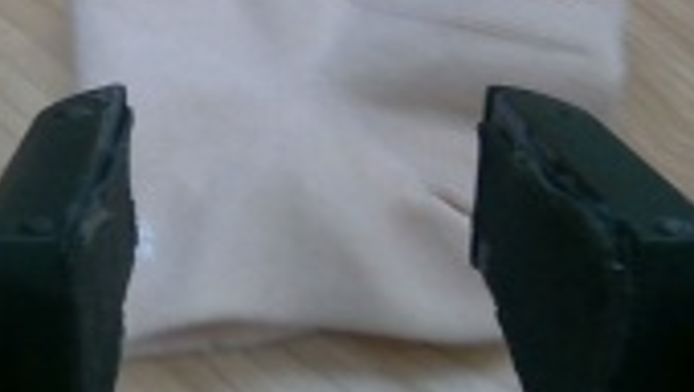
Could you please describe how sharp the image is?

Soft and rather blurry

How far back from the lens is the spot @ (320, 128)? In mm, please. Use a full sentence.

The spot @ (320, 128) has a depth from the camera of 155 millimetres.

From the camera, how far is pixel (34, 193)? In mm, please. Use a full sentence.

Pixel (34, 193) has a depth from the camera of 75 millimetres.

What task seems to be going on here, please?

A gripper with open jaws appears to be positioned to pick up or handle a piece of fabric.

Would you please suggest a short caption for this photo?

Open black gripper over pale cloth

